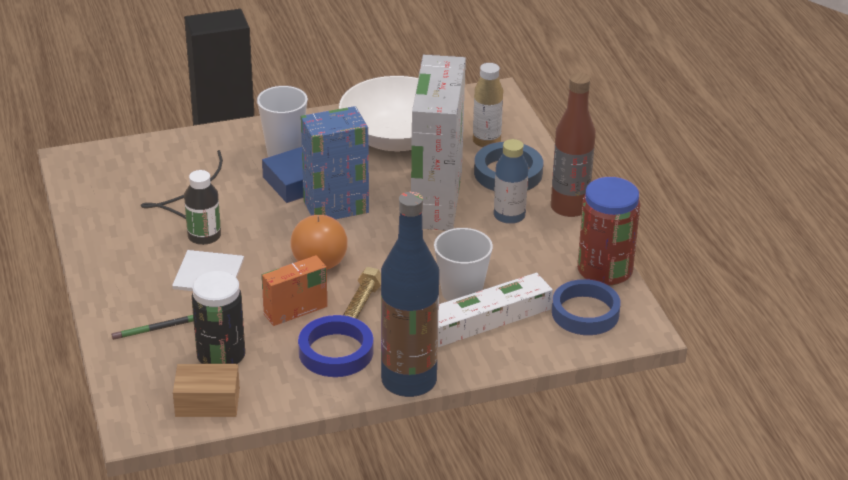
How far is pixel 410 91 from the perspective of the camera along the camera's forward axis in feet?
9.292

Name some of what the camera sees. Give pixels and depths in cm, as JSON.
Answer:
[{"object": "block", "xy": [206, 390], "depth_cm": 223.0}, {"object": "bottle", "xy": [202, 209], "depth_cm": 251.2}]

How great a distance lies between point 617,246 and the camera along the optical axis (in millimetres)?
2435

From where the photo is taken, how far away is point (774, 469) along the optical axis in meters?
3.464

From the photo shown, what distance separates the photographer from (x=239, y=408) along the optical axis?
2268 mm

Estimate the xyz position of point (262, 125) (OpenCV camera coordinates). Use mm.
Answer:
(-255, -181, 2695)

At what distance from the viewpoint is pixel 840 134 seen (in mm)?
4445

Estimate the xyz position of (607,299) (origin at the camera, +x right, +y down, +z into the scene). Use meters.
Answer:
(0.263, 0.085, 2.444)

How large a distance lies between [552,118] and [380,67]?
1.703ft

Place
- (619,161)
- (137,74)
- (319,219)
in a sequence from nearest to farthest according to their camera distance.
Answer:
(319,219), (619,161), (137,74)

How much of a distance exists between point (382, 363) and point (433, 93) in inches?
17.35

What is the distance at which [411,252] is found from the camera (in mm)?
2166

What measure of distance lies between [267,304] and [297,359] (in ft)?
0.324

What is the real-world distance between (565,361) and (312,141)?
499 millimetres

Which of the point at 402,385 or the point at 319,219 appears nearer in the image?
the point at 402,385

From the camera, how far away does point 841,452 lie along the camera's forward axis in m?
3.506

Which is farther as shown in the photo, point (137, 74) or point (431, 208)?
point (137, 74)

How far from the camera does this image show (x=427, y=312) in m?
2.211
